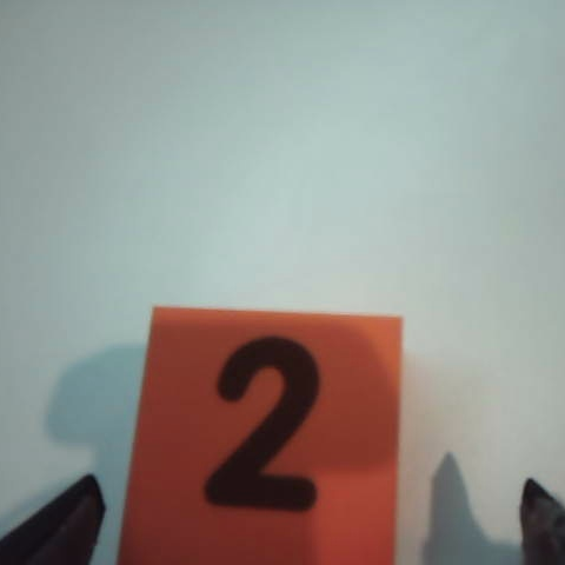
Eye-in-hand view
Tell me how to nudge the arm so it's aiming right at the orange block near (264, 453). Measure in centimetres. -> I'd say 0.9 cm left and 0.3 cm up.
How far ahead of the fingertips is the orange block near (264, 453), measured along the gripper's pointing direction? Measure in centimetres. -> About 0.8 cm, forward only.
